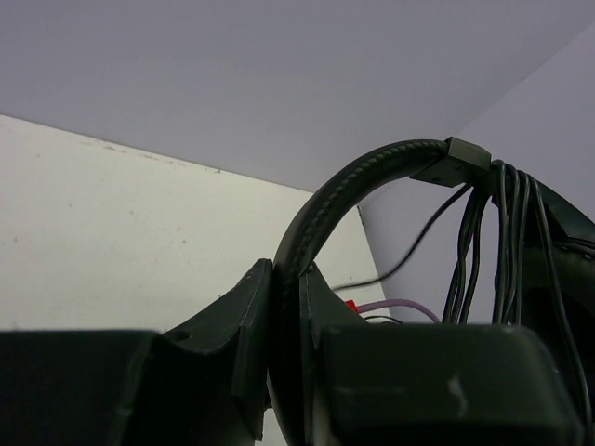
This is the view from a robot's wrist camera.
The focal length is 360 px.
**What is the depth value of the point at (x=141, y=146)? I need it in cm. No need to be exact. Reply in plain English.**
The point at (x=141, y=146) has a depth from the camera of 75 centimeters.

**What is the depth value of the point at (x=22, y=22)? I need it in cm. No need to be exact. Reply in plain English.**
The point at (x=22, y=22) has a depth from the camera of 51 centimeters.

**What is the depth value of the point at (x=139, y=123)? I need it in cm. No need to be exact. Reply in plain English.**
The point at (x=139, y=123) has a depth from the camera of 70 centimeters.

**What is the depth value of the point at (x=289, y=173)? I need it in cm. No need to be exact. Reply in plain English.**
The point at (x=289, y=173) has a depth from the camera of 92 centimeters.

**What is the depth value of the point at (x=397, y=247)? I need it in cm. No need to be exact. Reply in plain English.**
The point at (x=397, y=247) has a depth from the camera of 101 centimeters.

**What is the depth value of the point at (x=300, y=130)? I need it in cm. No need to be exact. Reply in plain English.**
The point at (x=300, y=130) has a depth from the camera of 80 centimeters.

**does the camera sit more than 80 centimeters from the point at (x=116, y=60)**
no

